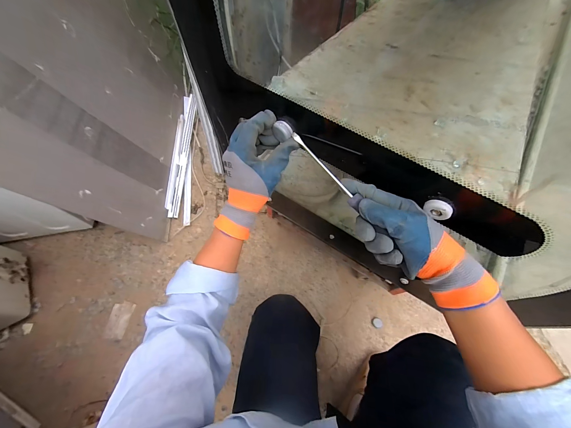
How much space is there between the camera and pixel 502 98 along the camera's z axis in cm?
36.6

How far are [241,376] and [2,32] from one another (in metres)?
1.05

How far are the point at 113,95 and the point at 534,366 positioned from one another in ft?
4.03

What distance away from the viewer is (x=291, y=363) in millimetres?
607

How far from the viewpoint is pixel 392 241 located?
0.28m

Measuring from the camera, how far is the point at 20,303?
851 millimetres

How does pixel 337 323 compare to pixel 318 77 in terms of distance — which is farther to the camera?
pixel 337 323

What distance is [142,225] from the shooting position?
2.948 feet

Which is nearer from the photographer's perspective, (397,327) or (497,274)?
(497,274)

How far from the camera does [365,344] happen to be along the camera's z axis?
78.9cm

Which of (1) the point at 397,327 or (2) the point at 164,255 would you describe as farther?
(2) the point at 164,255

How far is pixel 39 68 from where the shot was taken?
2.210 ft

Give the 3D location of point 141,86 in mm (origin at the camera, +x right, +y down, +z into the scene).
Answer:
(-586, -516, 973)

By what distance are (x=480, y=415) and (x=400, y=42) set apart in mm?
565

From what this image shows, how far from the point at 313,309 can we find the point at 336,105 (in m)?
0.71

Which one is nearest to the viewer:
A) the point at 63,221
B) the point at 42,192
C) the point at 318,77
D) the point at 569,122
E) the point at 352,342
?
the point at 318,77

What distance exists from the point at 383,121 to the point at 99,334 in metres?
1.08

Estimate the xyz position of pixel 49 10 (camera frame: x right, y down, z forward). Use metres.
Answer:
(-0.723, -0.625, 0.735)

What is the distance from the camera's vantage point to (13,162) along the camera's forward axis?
0.60 m

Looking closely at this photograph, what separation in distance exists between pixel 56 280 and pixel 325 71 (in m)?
1.16

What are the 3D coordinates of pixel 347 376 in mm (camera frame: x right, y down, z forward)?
(198, 520, 768)

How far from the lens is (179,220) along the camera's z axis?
100.1 cm

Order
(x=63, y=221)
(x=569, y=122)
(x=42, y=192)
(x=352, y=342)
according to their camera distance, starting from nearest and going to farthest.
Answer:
(x=42, y=192) < (x=352, y=342) < (x=63, y=221) < (x=569, y=122)
